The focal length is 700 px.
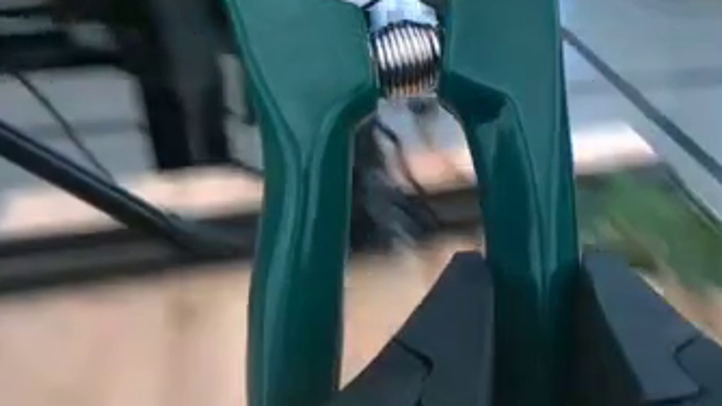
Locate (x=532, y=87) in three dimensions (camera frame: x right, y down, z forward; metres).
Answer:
(0.025, -0.017, 0.099)

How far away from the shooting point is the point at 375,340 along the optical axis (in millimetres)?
603

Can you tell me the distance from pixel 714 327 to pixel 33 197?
0.704 meters

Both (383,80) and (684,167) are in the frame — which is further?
(684,167)

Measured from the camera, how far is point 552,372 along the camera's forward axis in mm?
91

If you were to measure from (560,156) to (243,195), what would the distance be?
27.81 inches

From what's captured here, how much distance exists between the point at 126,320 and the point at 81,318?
4.1cm

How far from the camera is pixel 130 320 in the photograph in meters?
0.644

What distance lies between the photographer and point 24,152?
23.97 inches

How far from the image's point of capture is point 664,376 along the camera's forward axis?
6.5 centimetres

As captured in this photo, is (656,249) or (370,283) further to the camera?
(370,283)

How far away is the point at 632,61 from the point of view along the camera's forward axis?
319.9 cm

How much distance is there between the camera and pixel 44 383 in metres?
0.591

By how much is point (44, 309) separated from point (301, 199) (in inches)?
24.91

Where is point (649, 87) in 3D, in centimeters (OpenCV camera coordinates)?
(127.1, -50.8, 293.3)

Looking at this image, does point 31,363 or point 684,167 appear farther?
point 684,167

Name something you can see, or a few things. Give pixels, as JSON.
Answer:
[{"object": "pruning shears", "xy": [392, 93]}]

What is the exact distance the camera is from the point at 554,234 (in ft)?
0.312
